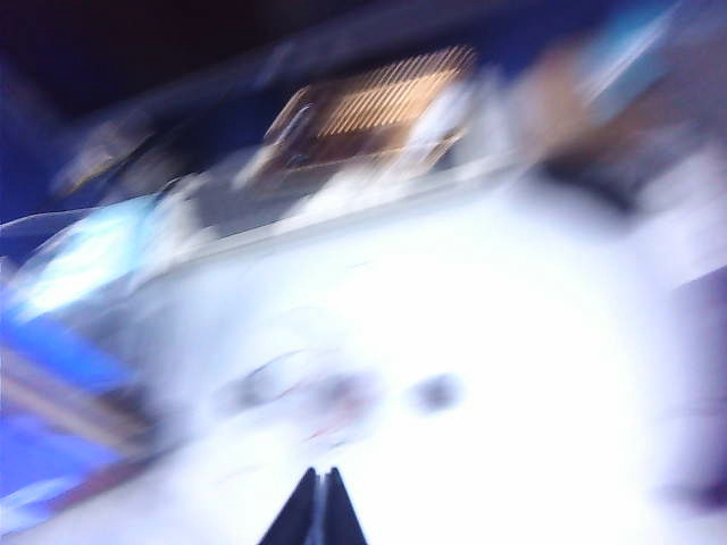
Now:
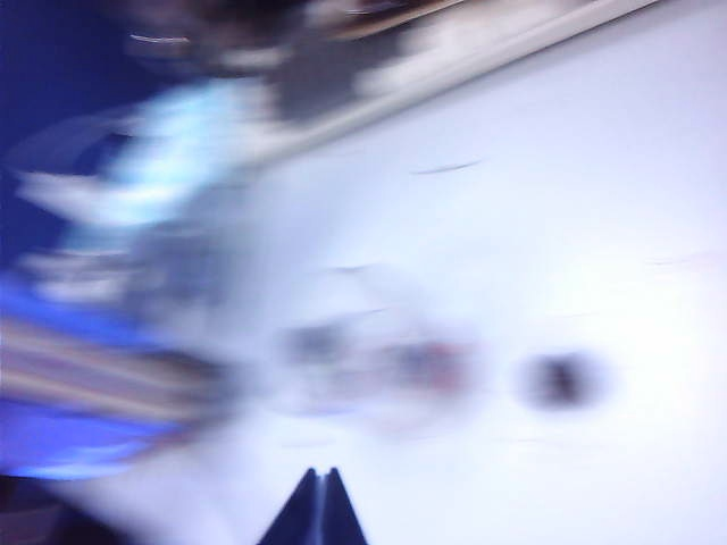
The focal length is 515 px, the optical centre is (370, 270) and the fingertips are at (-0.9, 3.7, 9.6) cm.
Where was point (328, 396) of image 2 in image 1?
[258, 429]
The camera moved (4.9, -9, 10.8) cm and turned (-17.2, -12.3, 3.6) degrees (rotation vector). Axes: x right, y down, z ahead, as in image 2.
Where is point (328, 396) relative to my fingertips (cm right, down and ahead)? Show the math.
Match in image 1: (258, 429)
Lens distortion: small
Corrected for the turn = (258, 429) rotated by (17.2, 12.3, -3.6) degrees = (378, 270)
Parallax in y = 270 − 396 = -126 px
Pixels from centre = 270 − 270 = 0 px
Depth = (focal length × move down − pixels from centre × move ahead) / parallax = (515 × (-9) − 0 × 10.8) / (-126) = (-4635 − 0) / (-126) = -4635 / (-126) = 36.8 cm
Right of the camera = (x − centre x) × depth / focal length = (328 − 370) × 36.8 / 515 = -3.0 cm
Down from the camera = (y − centre y) × depth / focal length = (396 − 270) × 36.8 / 515 = 9.0 cm
From the fingertips = (right, down, depth) − fingertips = (-3.0, 9.0, 36.8) − (-0.9, 3.7, 9.6) = (-2.1, 5.3, 27.2) cm
Between the fingers? no
